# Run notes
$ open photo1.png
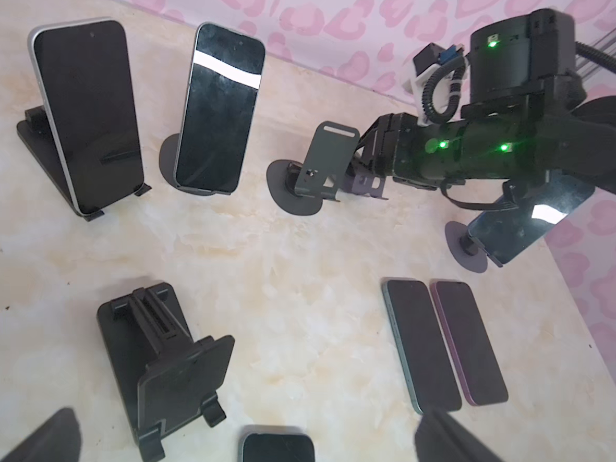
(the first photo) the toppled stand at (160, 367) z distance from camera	205mm.
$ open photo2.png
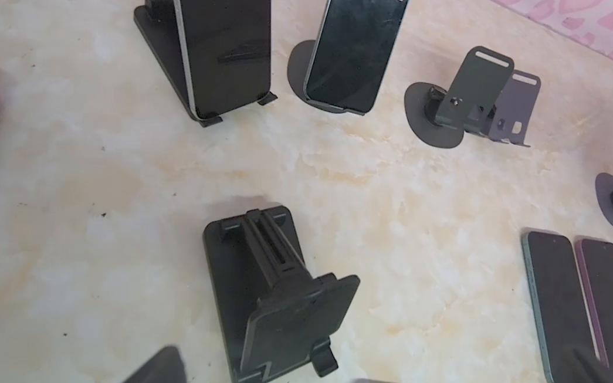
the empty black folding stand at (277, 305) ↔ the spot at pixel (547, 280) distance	327mm.
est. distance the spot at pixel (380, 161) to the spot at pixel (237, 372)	215mm.
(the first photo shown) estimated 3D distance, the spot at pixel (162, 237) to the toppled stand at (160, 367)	166mm.
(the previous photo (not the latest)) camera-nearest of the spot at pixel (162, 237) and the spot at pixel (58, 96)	The spot at pixel (58, 96).
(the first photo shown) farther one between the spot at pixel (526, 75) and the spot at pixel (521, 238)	The spot at pixel (521, 238).
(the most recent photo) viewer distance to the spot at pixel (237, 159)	354mm.
